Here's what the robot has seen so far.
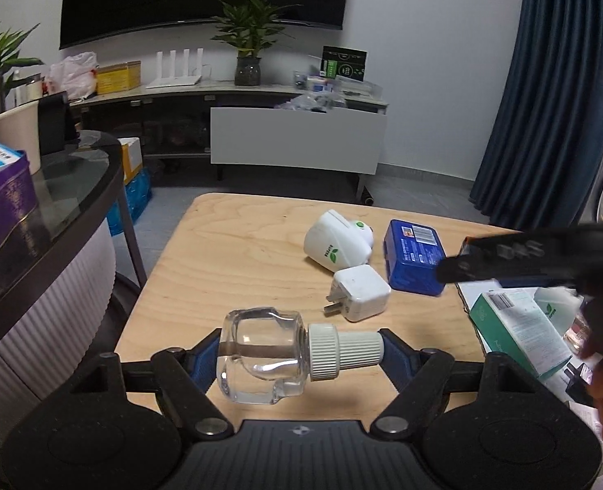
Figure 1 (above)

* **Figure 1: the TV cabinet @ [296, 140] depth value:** 998 mm
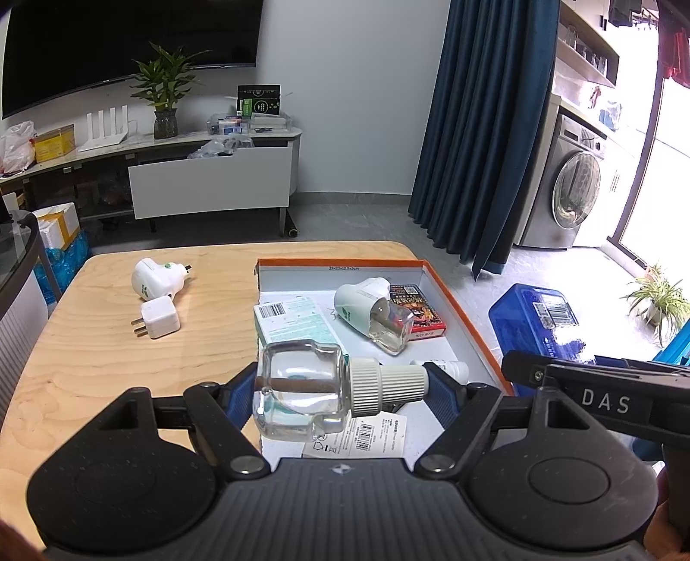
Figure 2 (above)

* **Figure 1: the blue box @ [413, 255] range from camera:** 283 mm
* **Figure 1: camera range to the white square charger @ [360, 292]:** 240 mm
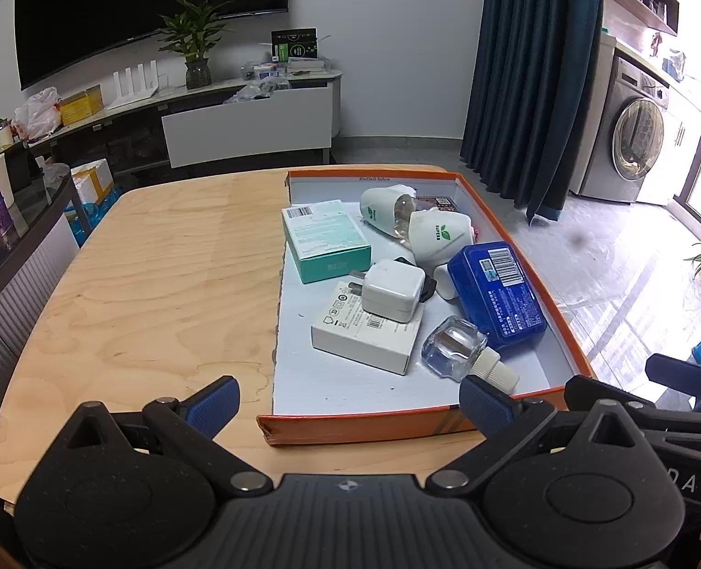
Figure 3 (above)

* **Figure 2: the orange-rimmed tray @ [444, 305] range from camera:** 384 mm
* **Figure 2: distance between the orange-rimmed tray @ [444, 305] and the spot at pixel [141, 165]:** 1053 mm
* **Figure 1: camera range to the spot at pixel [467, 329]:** 251 mm
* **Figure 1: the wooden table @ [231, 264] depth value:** 293 mm
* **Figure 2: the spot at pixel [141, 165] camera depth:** 877 mm
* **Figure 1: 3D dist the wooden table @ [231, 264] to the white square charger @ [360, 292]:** 129 mm
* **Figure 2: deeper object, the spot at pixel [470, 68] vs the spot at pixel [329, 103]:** the spot at pixel [329, 103]
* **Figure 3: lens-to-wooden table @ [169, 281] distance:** 326 mm
